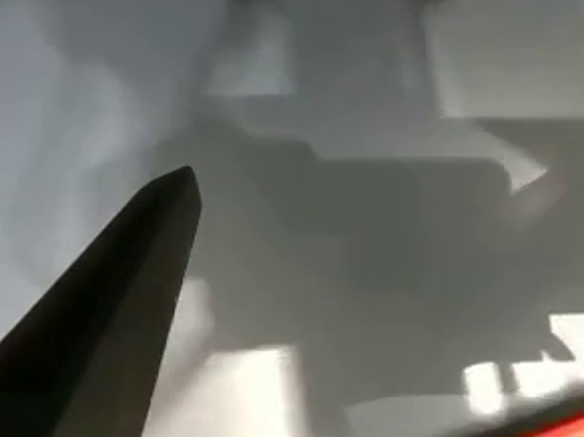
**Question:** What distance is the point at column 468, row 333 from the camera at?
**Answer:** about 150 millimetres

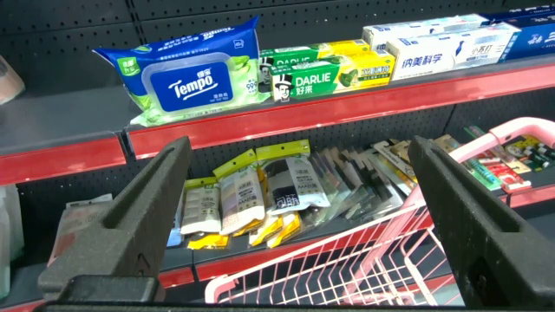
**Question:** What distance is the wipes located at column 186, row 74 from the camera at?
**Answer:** about 367 millimetres

